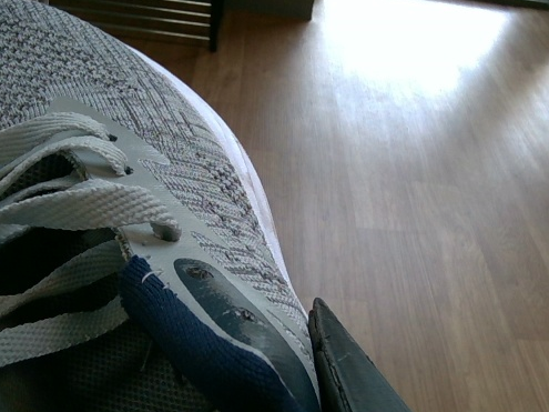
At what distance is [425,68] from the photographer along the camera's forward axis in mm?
1155

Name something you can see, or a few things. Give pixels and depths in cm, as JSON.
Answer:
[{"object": "grey sneaker", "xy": [57, 121], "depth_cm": 10.9}]

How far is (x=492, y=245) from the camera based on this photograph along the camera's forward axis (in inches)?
30.43

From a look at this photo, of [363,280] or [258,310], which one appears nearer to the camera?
[258,310]

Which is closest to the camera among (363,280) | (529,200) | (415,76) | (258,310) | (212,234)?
(258,310)

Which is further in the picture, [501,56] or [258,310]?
[501,56]

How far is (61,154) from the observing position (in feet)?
0.328

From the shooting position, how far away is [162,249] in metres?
0.079

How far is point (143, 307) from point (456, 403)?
2.035 feet

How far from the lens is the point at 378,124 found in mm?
959

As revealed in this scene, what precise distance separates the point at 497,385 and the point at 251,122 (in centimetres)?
62.0

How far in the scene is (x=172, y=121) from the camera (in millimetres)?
140

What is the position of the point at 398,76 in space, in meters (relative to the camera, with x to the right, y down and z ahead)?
(0.308, -0.322, 1.107)

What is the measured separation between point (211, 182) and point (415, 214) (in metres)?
0.720

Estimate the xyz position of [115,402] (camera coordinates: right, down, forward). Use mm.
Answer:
(-38, 47, 104)

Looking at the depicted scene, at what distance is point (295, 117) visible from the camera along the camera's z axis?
3.059 feet

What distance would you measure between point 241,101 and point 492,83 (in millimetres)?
678

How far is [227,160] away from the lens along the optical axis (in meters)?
0.144
